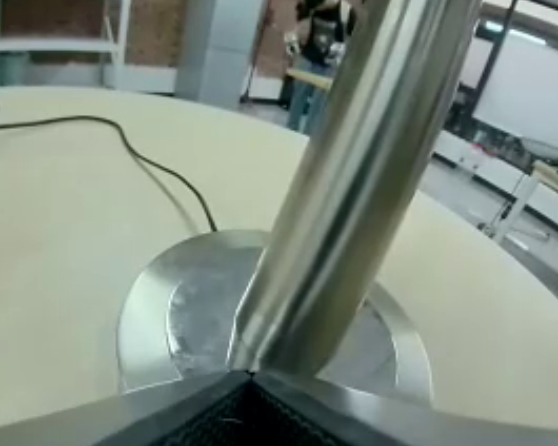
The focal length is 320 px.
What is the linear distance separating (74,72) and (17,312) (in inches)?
128.35

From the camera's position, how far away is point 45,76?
226.5cm

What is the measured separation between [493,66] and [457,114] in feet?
2.81

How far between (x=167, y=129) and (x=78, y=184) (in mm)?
180

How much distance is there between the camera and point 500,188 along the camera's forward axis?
3.91 meters

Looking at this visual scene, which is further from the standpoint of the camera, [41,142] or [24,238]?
[41,142]

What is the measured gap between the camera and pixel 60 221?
0.613 ft

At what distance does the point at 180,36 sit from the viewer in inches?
117.34

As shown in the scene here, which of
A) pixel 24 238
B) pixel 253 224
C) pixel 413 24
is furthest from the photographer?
pixel 253 224

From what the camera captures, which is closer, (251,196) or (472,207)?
(251,196)

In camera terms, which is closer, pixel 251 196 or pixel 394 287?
pixel 394 287

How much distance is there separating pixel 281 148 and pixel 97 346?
35.3 cm

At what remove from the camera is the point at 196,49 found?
109.74 inches

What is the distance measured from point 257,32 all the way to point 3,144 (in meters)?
3.71

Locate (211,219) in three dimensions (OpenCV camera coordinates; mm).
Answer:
(-50, -2, 231)

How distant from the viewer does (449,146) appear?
14.159ft

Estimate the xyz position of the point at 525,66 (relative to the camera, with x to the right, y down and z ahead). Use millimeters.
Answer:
(3362, -2080, 3460)

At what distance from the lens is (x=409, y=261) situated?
0.875ft

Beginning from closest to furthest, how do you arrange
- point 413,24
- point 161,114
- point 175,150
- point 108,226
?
point 413,24, point 108,226, point 175,150, point 161,114

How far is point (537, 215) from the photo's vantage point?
3.55 meters

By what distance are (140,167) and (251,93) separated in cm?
417.9

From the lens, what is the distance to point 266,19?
128.94 inches

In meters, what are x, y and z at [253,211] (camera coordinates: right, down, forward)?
(-0.022, -0.010, 0.273)
